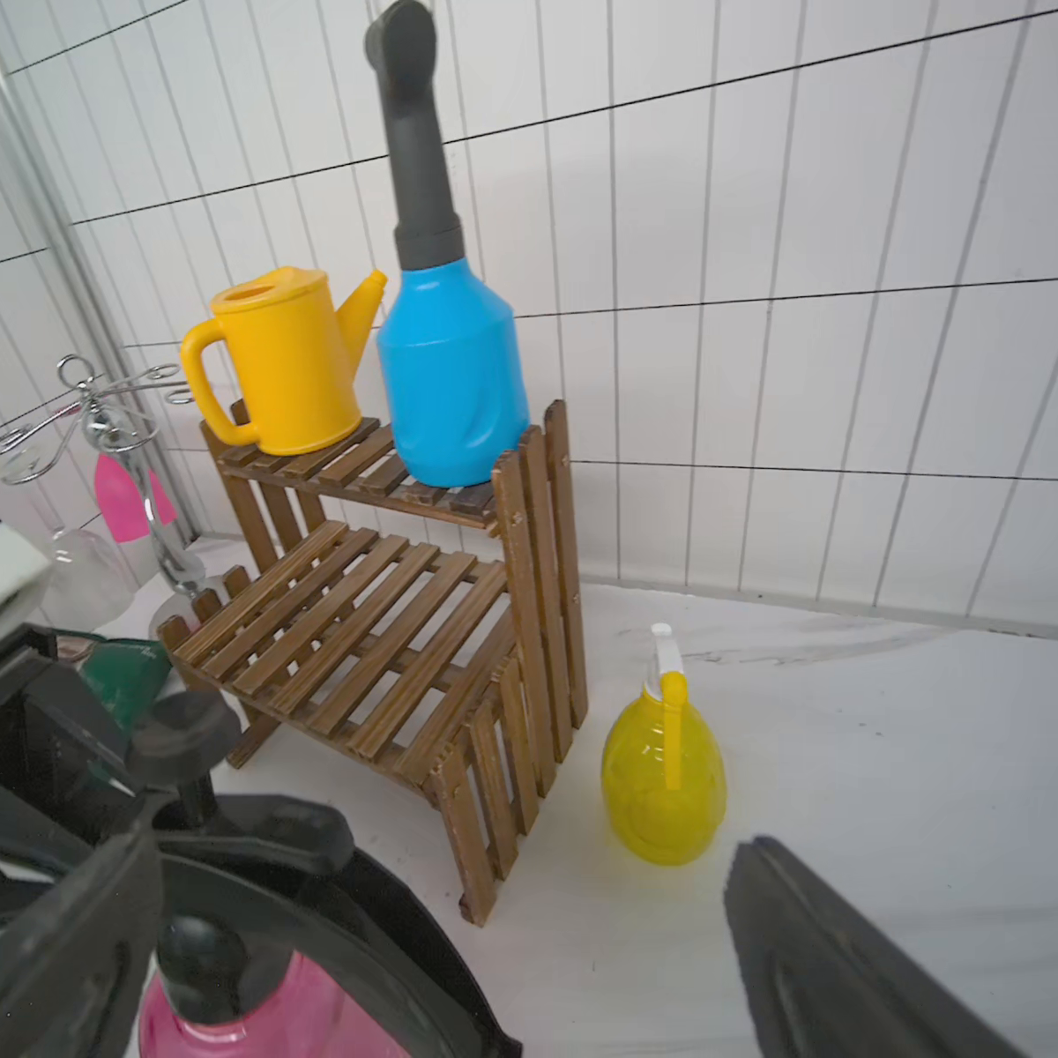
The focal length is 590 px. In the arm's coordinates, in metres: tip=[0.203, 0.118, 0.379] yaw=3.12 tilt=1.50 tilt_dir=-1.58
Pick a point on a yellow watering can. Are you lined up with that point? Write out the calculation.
Yellow watering can: at (294, 343)
Going straight down, the gripper lands: below the picture
Offset right in the picture ≈ -0.121 m
Offset up in the picture ≈ 0.401 m
Picture right, in the arm's axes = (cos(yaw), sin(yaw)) = (cos(3.12), sin(3.12)) = (-1.000, 0.022)
Picture up, in the arm's axes = (-sin(yaw), cos(yaw)) = (-0.022, -1.000)
Move = offset right * picture right + offset up * picture up = -0.121 * (-1.000, 0.022) + 0.401 * (-0.022, -1.000) = (0.112, -0.404) m
Goal = tip + move = (0.203, 0.118) + (0.112, -0.404) = (0.315, -0.286) m
Length of the move = sqrt(0.112^2 + (-0.404)^2) = 0.419 m
Lined up (within 0.02 m)? 0.419 >= 0.02, so no
